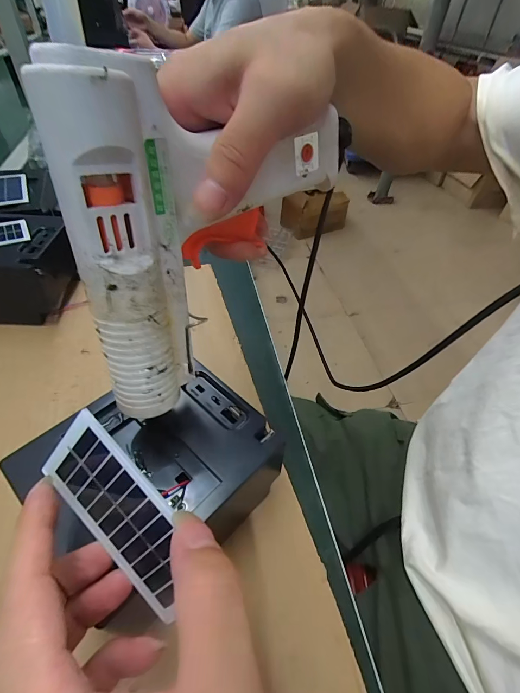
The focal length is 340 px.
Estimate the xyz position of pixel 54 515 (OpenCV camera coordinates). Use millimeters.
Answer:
(-85, 70, 139)

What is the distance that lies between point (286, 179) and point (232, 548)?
9.96 inches

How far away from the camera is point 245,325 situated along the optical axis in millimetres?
412

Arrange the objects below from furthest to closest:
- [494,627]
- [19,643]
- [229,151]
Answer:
[494,627] → [229,151] → [19,643]

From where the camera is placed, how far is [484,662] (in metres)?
0.311

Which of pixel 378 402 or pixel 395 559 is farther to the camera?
pixel 378 402

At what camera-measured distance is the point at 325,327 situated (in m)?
1.455

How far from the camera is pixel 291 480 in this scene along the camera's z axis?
28.3 cm

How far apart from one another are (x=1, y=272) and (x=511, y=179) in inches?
19.71

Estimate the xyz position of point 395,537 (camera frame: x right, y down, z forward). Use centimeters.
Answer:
(16.5, 23.2, 41.1)

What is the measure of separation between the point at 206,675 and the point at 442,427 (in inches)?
14.14

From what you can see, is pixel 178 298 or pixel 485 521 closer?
pixel 178 298

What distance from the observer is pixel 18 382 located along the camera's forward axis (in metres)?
0.332

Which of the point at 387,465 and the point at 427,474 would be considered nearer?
the point at 427,474

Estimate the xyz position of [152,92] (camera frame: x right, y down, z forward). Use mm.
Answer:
(-44, -103, 137)

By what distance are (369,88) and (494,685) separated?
50.4cm

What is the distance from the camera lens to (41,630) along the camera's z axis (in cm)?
10.4

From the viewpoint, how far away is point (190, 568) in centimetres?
11.4

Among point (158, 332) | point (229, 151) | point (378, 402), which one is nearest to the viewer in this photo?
point (229, 151)

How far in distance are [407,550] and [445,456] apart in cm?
11.4

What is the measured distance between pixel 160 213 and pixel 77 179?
3.7 cm

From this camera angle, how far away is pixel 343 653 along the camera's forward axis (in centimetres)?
21.0

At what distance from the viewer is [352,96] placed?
0.225 m
